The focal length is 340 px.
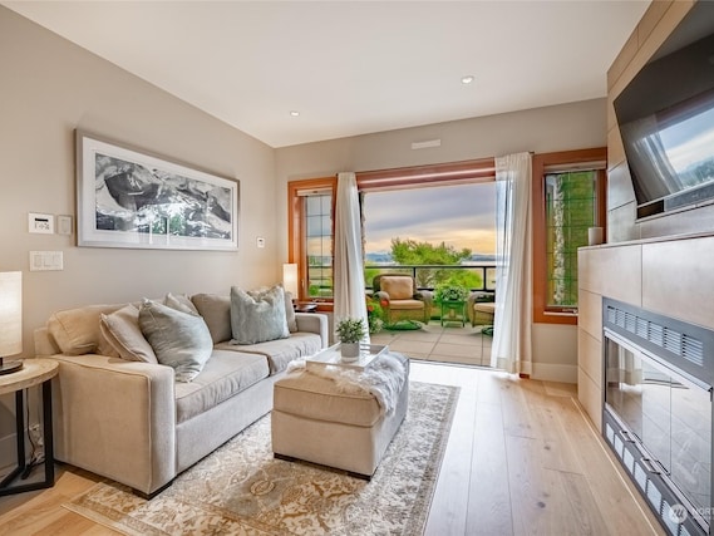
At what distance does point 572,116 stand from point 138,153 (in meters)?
3.86

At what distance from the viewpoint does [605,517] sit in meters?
1.51

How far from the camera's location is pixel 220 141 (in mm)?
3574

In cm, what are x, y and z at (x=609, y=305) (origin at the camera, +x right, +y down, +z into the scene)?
(164, 24, 217)

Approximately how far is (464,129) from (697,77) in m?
2.24

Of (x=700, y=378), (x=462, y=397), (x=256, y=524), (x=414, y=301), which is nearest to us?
(x=700, y=378)

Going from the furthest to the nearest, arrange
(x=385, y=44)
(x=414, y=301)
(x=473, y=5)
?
1. (x=414, y=301)
2. (x=385, y=44)
3. (x=473, y=5)

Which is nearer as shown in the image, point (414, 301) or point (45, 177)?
point (45, 177)

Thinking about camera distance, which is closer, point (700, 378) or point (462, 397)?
point (700, 378)

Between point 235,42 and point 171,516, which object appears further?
point 235,42

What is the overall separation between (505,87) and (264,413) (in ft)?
10.9

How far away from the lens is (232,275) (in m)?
3.74

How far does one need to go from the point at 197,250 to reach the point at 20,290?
5.16 feet

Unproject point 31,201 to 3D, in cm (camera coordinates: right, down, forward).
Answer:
(-200, -41, 210)

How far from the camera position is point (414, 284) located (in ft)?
21.8

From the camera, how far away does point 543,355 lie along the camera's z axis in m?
3.33

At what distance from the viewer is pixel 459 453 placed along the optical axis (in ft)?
6.68

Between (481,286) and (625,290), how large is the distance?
4859 millimetres

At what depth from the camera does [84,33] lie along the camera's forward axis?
222cm

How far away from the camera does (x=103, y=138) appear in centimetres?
246

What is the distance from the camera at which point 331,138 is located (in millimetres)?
4151

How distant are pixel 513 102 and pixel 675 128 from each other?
1.82m

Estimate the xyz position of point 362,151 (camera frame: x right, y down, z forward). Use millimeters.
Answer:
(61, -1395, 4023)
